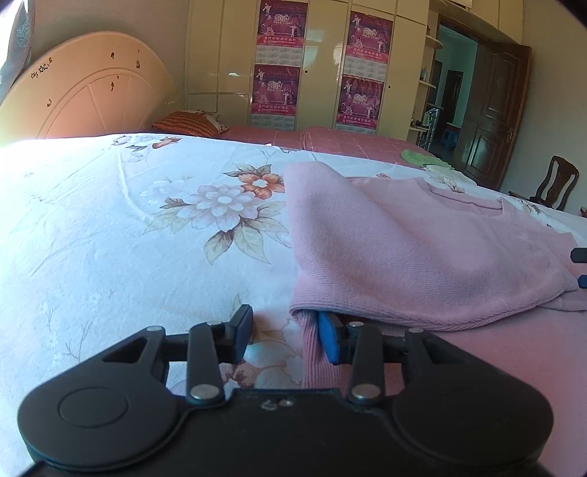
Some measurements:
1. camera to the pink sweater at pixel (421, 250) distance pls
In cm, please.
Roughly 18.8 centimetres.
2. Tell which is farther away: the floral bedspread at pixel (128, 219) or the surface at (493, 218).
The surface at (493, 218), it's more distant.
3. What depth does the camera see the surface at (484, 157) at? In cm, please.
Approximately 241.5 centimetres.
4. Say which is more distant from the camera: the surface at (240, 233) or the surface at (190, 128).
The surface at (190, 128) is further away.
